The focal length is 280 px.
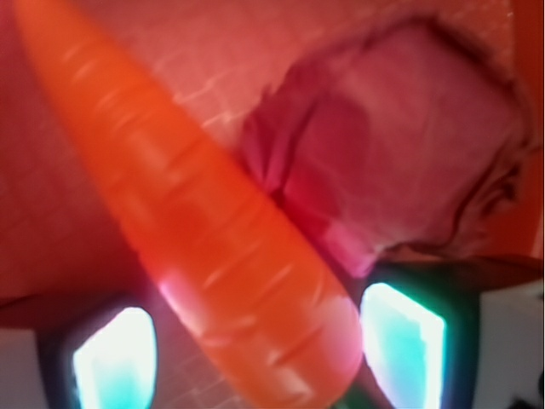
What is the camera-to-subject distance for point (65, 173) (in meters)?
0.063

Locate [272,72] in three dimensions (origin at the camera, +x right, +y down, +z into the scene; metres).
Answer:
(0.004, -0.034, 0.070)

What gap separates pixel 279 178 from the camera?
64 mm

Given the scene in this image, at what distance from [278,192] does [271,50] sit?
3.6 cm

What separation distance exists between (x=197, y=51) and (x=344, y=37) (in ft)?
0.124

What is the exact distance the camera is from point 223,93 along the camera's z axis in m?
0.068

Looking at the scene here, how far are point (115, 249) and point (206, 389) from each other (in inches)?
1.85

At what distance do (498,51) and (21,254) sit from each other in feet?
0.503

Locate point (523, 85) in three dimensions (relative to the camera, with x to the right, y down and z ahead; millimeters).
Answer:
(93, -43, 87)

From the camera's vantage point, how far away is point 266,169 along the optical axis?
64mm

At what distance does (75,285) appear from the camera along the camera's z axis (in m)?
0.066

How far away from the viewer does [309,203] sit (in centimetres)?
6.5

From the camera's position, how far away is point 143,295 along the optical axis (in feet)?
0.225

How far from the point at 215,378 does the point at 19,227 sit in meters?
0.064

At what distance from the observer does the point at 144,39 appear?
0.206 ft

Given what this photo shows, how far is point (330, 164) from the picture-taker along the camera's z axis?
6.4cm

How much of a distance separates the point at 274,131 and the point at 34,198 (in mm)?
58

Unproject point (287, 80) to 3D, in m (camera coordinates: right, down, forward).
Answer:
(0.007, -0.031, 0.067)
